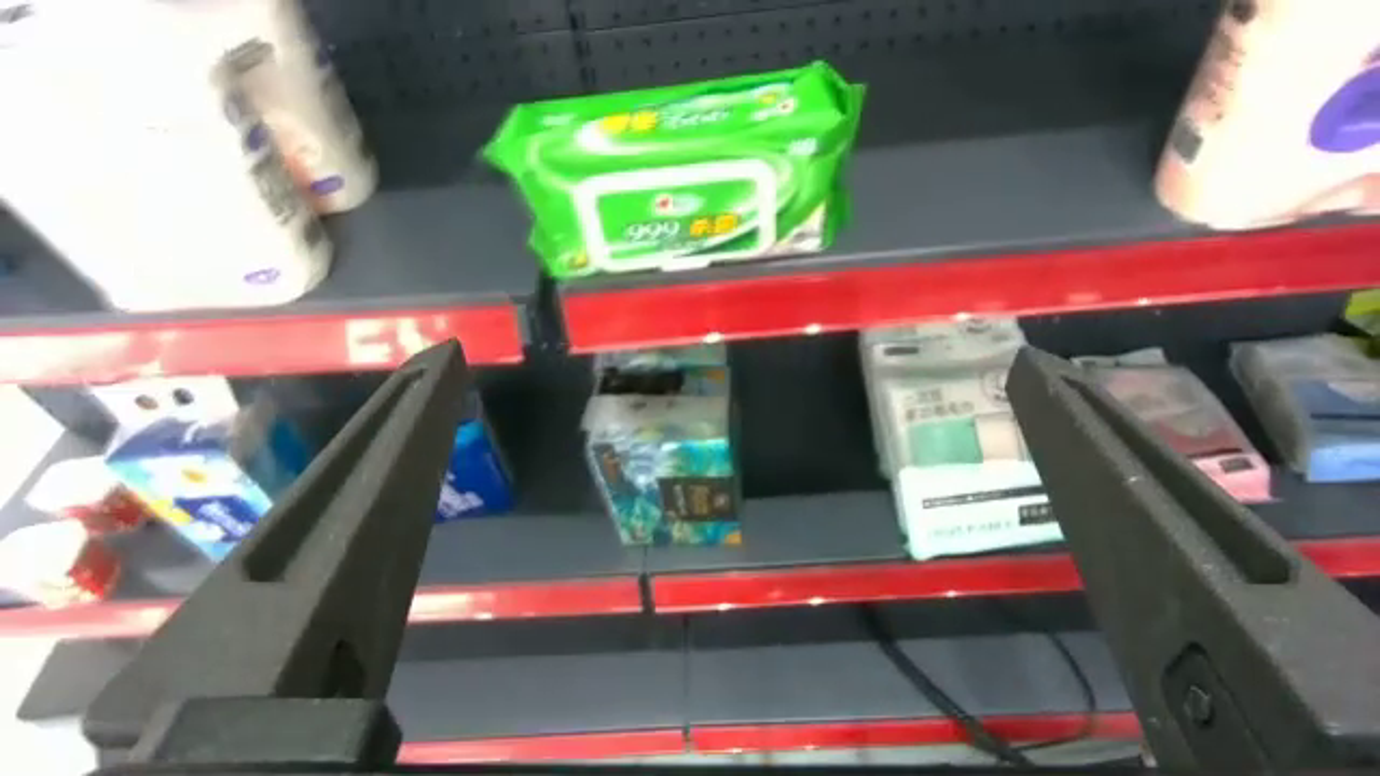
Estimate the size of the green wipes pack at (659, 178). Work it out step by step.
Real span ~ 18.8 cm
Edge pixels: (525, 197), (845, 152)
Span in the image = sqrt((845 - 525)**2 + (197 - 152)**2) = 323 px
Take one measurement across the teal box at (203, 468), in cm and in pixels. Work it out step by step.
Real span ~ 15.6 cm
Edge pixels: (168, 504), (269, 403)
Span in the image = sqrt((269 - 168)**2 + (504 - 403)**2) = 143 px
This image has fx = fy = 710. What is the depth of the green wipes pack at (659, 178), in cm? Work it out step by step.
Distance = focal length * real span / span in the image = 710 * 18.8 / 323 = 41.3 cm
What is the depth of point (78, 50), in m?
0.40
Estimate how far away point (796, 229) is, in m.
0.45
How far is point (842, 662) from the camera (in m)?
1.06
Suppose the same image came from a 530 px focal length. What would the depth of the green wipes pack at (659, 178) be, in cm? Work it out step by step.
Distance = focal length * real span / span in the image = 530 * 18.8 / 323 = 30.8 cm
